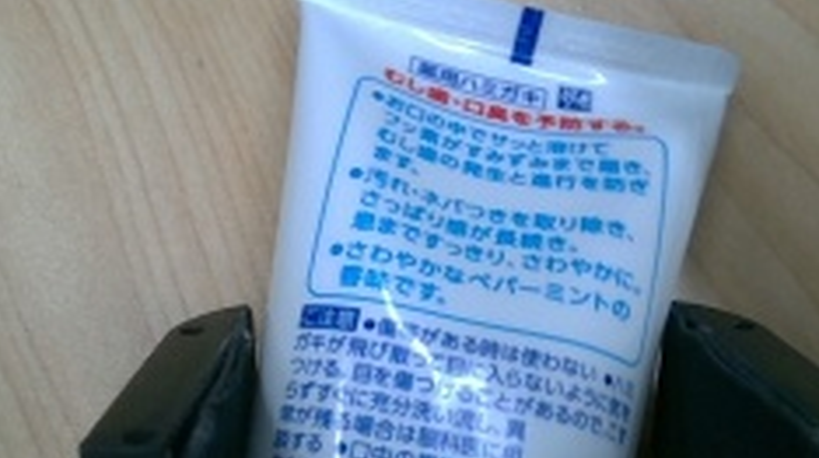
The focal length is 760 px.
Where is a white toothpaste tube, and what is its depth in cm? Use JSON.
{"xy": [505, 124], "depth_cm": 10.0}
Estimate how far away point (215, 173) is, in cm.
11.2
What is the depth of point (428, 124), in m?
0.099
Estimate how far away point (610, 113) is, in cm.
10.1
